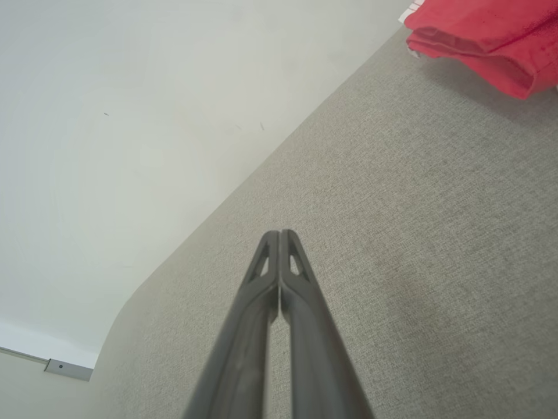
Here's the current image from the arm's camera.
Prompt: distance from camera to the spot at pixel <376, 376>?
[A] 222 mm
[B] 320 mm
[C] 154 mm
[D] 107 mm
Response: C

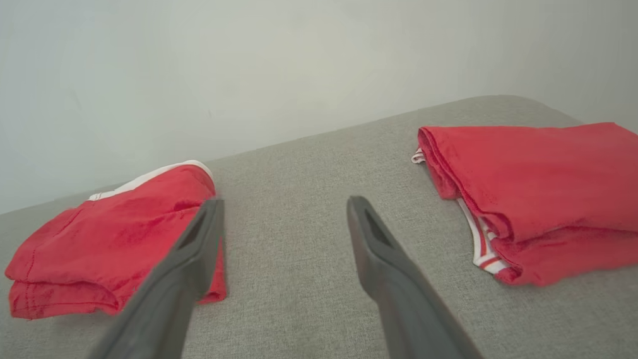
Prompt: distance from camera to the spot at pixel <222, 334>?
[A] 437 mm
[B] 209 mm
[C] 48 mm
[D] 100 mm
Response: B

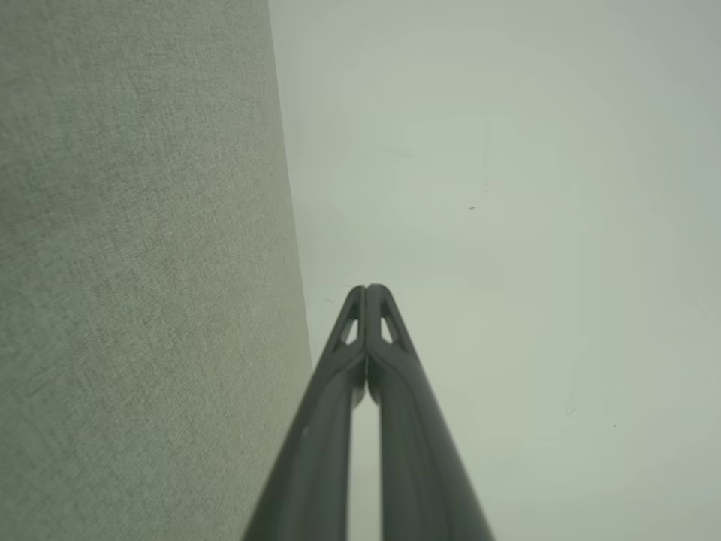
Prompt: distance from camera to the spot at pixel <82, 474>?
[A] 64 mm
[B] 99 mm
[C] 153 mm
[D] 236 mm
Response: C

